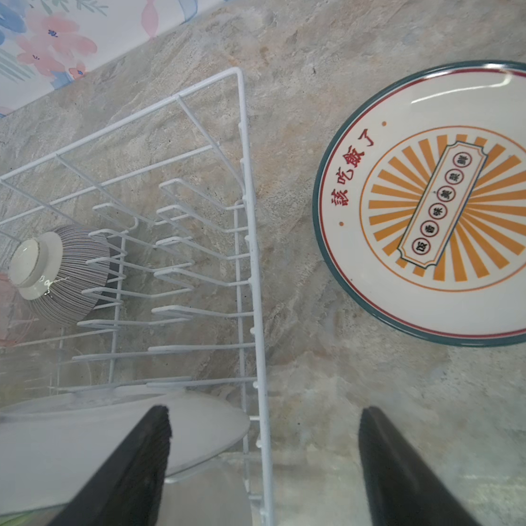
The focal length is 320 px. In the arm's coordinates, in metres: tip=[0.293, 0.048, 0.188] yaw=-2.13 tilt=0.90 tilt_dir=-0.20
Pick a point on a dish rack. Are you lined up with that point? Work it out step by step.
Dish rack: pixel (172, 326)
Spot straight below the gripper: (351, 389)
Offset right in the picture: about -0.178 m
Offset up in the picture: about 0.054 m
Picture right, in the arm's axes = (cos(yaw), sin(yaw)) = (cos(-2.13), sin(-2.13)) = (-0.531, -0.848)
Picture up, in the arm's axes = (-sin(yaw), cos(yaw)) = (0.848, -0.531)
Move = offset right * picture right + offset up * picture up = -0.178 * (-0.531, -0.848) + 0.054 * (0.848, -0.531) = (0.140, 0.122) m
New position = tip + move = (0.293, 0.048) + (0.140, 0.122) = (0.433, 0.170) m
Length of the move = sqrt(0.140^2 + 0.122^2) = 0.186 m
Lined up (within 0.02 m)? 0.186 >= 0.02, so no
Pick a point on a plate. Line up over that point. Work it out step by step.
Plate: pixel (484, 198)
Spot straight below the gripper: (351, 389)
Offset right in the picture: about 0.110 m
Offset up in the picture: about 0.122 m
Picture right, in the arm's axes = (cos(yaw), sin(yaw)) = (cos(-2.13), sin(-2.13)) = (-0.531, -0.848)
Picture up, in the arm's axes = (-sin(yaw), cos(yaw)) = (0.848, -0.531)
Move = offset right * picture right + offset up * picture up = 0.110 * (-0.531, -0.848) + 0.122 * (0.848, -0.531) = (0.045, -0.158) m
New position = tip + move = (0.293, 0.048) + (0.045, -0.158) = (0.338, -0.110) m
Length of the move = sqrt(0.045^2 + (-0.158)^2) = 0.164 m
Lined up before the move (within 0.02 m)? 0.164 >= 0.02, so no
